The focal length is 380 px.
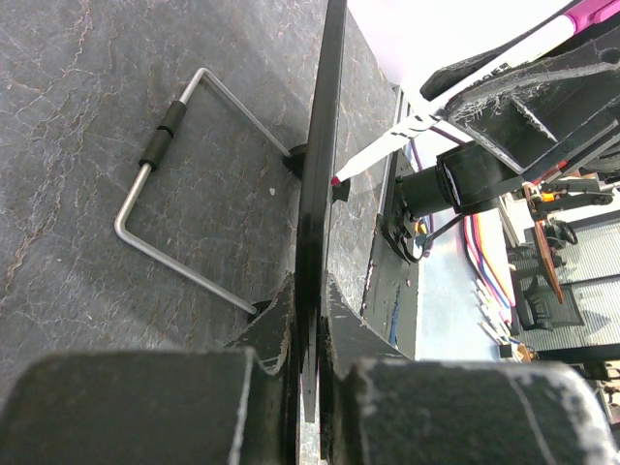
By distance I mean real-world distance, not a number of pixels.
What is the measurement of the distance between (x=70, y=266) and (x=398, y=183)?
439 millimetres

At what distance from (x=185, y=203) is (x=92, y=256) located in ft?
0.220

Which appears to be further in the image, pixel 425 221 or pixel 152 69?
pixel 425 221

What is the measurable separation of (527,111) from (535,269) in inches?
166.63

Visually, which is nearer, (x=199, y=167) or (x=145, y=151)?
(x=145, y=151)

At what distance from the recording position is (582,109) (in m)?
0.194

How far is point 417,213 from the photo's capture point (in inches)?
20.91

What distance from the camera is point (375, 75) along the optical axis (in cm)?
63.7

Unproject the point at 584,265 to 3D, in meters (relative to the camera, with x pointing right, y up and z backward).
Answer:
(2.574, -0.311, -3.602)

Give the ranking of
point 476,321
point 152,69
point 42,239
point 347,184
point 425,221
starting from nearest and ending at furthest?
point 42,239, point 152,69, point 347,184, point 425,221, point 476,321

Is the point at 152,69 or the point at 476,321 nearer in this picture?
the point at 152,69

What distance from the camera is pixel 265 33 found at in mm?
374

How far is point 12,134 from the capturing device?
0.166m

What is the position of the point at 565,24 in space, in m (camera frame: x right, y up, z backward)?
(0.116, 0.097, -0.175)

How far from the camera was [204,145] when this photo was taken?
0.262 meters

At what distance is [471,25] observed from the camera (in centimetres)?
63.5

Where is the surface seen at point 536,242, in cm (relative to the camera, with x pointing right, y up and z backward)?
(199.1, -8.3, -340.9)

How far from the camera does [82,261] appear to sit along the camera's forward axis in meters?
0.176

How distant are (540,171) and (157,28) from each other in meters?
0.260

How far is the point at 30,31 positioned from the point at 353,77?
427 mm

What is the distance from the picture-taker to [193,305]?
21.9 centimetres

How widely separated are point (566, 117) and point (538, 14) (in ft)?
1.797

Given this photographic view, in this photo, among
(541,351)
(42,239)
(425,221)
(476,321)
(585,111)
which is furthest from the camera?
(541,351)
